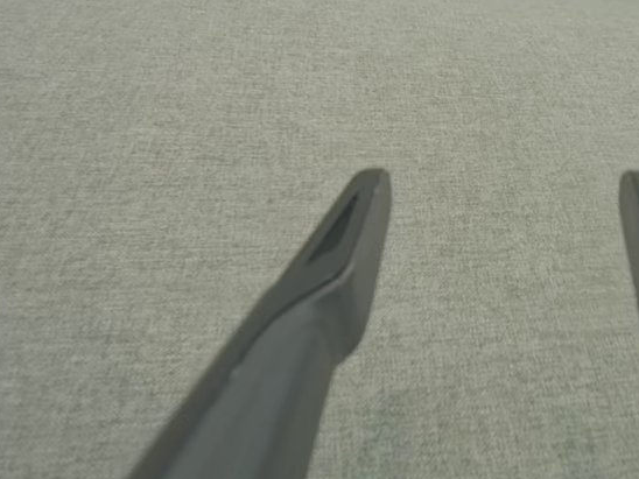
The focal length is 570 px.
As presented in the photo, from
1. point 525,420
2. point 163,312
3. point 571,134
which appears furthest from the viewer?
point 571,134

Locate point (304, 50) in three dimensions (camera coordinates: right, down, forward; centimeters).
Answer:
(-0.7, -8.6, 26.0)

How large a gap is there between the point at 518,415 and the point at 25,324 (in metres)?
0.128

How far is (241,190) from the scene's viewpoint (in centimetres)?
20.0

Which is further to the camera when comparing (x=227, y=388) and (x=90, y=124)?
(x=90, y=124)

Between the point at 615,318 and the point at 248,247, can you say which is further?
the point at 248,247

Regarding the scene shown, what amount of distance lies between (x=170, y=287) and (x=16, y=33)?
165mm

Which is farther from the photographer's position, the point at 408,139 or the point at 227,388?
the point at 408,139

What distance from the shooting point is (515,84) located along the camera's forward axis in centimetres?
24.2

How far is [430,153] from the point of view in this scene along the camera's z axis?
210 mm

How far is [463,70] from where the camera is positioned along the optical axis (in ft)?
0.821

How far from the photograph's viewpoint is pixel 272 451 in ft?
0.232

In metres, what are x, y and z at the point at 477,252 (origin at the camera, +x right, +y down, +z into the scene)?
(0.050, 0.005, 0.179)

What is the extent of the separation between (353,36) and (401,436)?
7.60 inches

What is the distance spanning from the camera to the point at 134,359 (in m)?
0.164

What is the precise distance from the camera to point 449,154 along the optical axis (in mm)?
209

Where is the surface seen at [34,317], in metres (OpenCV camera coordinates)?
(-0.071, 0.019, 0.173)

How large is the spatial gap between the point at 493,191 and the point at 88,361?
0.128 metres

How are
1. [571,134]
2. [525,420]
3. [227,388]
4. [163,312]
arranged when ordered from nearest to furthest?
[227,388] < [525,420] < [163,312] < [571,134]

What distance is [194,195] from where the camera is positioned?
0.200 metres

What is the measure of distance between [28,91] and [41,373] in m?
0.124

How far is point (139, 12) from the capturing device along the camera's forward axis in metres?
0.288

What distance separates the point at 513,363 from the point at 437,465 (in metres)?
0.034
